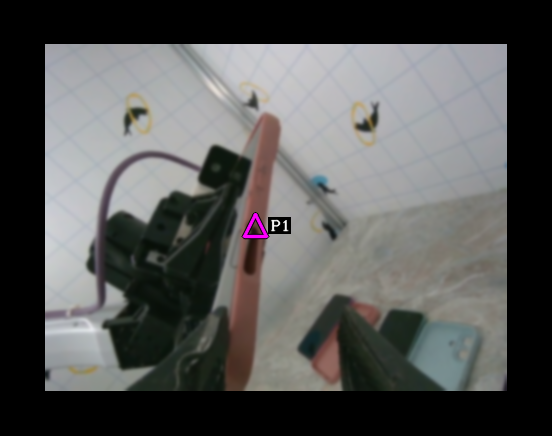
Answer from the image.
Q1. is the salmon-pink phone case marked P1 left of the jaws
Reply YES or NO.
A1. YES

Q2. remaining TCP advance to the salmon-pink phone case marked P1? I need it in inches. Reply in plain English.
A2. Estimated 1.6 inches.

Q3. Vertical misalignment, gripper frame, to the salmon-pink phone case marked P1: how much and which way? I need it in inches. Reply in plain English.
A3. Move 0.6 inches up.

